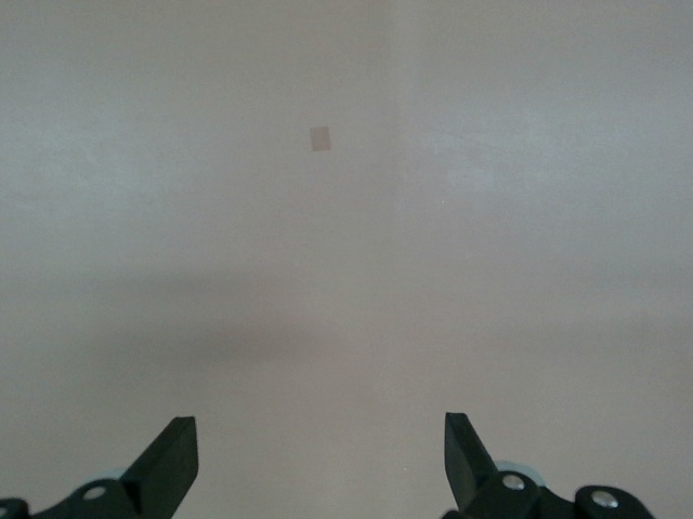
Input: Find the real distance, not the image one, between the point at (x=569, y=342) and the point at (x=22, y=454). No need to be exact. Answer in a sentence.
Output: I get 778 millimeters.
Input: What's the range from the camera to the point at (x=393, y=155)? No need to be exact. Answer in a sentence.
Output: The point at (x=393, y=155) sits about 528 millimeters away.
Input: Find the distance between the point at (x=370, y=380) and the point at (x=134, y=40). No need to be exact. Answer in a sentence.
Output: My estimate is 524 millimeters.
